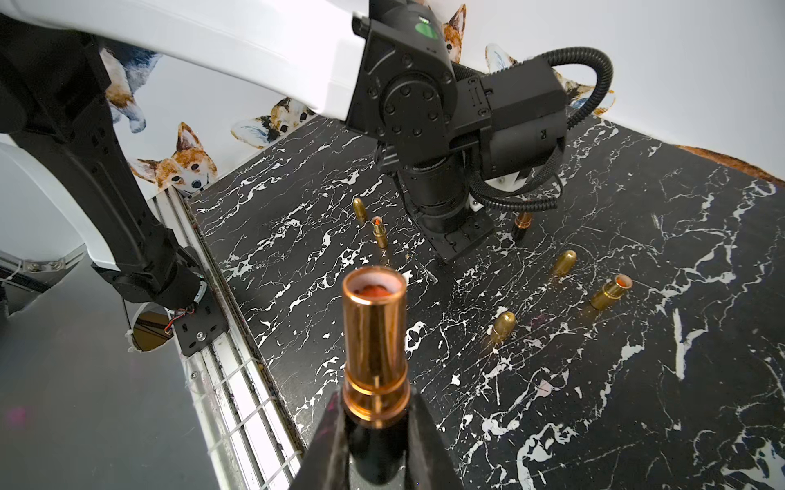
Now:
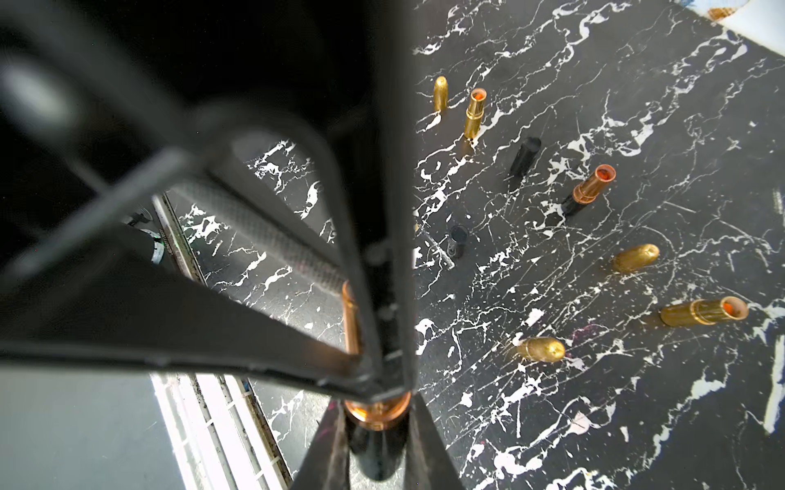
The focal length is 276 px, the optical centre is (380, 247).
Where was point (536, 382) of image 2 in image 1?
[507, 360]
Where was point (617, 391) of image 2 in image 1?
[568, 360]
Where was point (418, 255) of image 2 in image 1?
[410, 275]
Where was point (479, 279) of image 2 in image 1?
[457, 289]
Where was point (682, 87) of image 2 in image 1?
[581, 154]
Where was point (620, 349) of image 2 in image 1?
[566, 330]
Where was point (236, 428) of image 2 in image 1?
[265, 427]
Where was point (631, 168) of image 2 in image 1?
[555, 205]
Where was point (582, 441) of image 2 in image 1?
[547, 402]
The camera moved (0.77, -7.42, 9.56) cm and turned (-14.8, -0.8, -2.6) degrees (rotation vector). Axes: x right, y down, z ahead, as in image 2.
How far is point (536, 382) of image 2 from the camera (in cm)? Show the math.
Match in image 1: (507, 360)
Lens distortion: small, but non-square pixels can throw off triangulation
Depth by eye ≈ 26.5 cm
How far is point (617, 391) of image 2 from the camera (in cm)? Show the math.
Match in image 1: (568, 360)
Lens distortion: small, but non-square pixels can throw off triangulation
Depth by eye ≈ 25.3 cm
